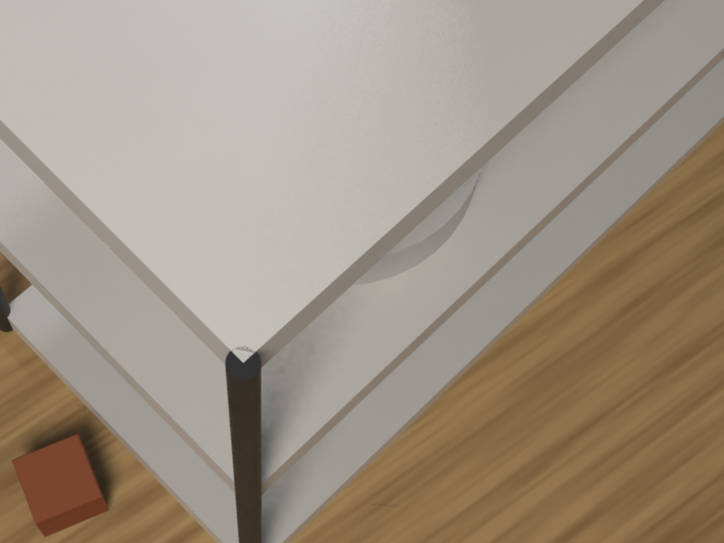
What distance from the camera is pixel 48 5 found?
38.9 centimetres

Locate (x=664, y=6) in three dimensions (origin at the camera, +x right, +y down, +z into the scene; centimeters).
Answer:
(11.8, -10.4, 57.4)

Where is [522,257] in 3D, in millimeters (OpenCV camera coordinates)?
(75, -6, 691)

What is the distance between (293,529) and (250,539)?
0.329 feet

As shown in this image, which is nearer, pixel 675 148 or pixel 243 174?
pixel 243 174

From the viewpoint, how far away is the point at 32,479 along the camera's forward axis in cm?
62.6

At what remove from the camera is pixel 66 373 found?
65.7 cm

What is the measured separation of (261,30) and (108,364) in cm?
30.2

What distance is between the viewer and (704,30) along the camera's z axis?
1.873ft

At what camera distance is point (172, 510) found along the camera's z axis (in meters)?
0.655

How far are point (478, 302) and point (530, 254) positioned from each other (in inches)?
1.40

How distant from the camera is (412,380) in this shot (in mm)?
666

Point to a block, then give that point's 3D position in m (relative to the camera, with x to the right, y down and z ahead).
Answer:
[60,485], at (-0.128, 0.091, 0.626)

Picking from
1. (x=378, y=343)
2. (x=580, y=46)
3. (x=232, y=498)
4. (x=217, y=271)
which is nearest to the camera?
(x=217, y=271)

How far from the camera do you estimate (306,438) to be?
50.2 cm

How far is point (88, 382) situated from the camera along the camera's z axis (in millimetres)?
656

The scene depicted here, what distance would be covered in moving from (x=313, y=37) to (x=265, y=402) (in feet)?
0.521

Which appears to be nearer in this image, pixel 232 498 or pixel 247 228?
pixel 247 228
